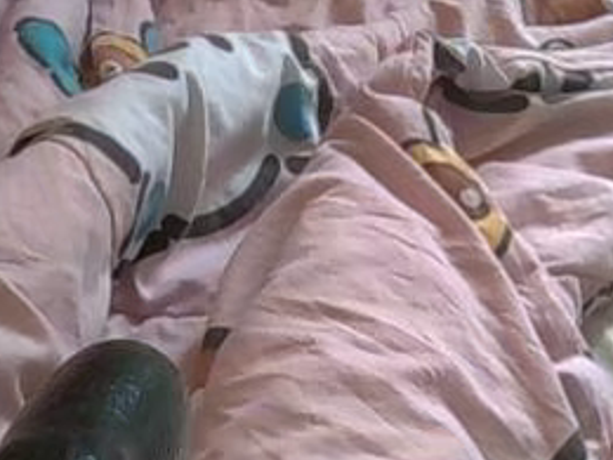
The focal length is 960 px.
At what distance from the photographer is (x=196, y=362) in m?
0.387

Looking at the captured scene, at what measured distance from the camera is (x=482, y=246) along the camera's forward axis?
402 millimetres

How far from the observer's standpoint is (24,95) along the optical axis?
16.76 inches

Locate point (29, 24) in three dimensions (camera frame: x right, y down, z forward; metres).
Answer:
(-0.133, -0.096, 0.467)

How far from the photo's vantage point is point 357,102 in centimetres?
48.0

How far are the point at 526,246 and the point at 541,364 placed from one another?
6.6 centimetres

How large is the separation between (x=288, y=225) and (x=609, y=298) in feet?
0.579

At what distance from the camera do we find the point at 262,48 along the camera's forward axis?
0.494m

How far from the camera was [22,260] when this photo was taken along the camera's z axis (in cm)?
30.6

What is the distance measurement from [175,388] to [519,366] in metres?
0.290

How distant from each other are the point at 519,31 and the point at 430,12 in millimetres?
58

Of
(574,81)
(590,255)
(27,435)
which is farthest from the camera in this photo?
(574,81)

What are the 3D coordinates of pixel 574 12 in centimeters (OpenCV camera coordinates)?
(17.7, -14.4, 64.8)

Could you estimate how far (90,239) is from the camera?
340 mm

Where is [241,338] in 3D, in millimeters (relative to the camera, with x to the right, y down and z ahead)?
(-25, 40, 346)

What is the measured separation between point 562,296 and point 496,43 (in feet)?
0.711

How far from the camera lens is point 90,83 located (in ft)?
1.586

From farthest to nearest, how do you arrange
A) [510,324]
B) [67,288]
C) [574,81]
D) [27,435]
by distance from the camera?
[574,81] → [510,324] → [67,288] → [27,435]

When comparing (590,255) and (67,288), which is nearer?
(67,288)

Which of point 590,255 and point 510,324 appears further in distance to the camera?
point 590,255

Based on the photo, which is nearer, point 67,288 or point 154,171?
point 67,288

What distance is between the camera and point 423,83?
0.486m

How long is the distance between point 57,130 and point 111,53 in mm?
160
